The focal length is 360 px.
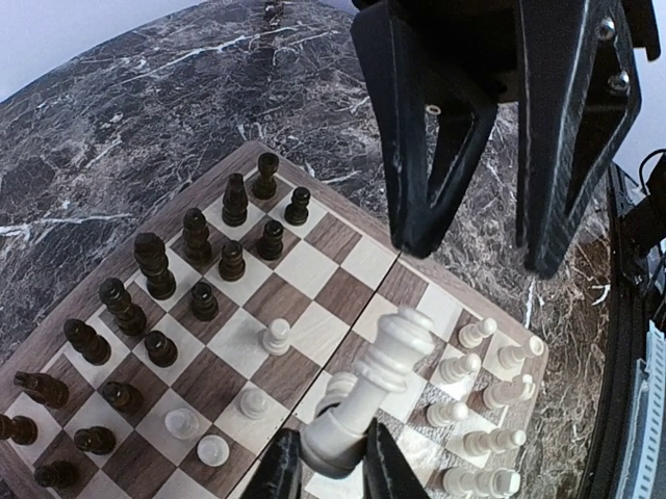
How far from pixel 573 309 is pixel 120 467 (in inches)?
15.18

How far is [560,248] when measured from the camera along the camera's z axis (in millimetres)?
72

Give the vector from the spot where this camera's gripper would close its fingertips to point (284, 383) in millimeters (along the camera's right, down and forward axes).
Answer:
(-24, 17, 90)

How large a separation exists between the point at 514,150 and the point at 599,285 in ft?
0.662

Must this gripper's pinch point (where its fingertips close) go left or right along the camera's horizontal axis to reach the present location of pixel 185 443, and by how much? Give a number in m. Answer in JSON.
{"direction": "left", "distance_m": 0.073}

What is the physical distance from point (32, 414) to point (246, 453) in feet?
0.402

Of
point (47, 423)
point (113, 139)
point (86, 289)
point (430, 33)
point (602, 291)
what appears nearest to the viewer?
point (430, 33)

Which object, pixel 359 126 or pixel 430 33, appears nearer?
pixel 430 33

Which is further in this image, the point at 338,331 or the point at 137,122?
the point at 137,122

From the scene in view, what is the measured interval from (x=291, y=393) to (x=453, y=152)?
0.143 m

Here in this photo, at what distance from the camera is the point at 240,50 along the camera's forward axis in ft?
1.283

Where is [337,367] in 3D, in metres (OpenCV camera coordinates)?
(0.007, 0.065, 0.194)

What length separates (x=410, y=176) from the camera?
95mm

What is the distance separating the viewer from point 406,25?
0.093m

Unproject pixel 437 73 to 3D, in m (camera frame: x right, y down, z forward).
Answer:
(0.037, -0.058, 0.103)

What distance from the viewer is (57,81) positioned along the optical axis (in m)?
0.305

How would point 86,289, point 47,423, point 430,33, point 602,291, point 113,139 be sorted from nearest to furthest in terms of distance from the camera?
point 430,33 < point 47,423 < point 86,289 < point 113,139 < point 602,291

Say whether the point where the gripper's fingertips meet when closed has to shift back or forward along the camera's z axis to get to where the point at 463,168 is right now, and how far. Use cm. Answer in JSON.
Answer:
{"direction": "forward", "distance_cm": 2.0}

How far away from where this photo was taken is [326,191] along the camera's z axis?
25.8 centimetres

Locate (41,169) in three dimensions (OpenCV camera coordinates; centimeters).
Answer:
(-25.2, -7.2, 24.3)

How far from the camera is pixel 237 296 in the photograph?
0.664 ft

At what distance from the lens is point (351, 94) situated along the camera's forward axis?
38.2 cm

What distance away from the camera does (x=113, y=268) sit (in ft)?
0.624

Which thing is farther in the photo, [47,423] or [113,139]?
[113,139]

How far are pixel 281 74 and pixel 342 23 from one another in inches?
8.61

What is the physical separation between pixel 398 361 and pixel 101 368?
164 mm

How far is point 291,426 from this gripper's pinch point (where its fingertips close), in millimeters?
89
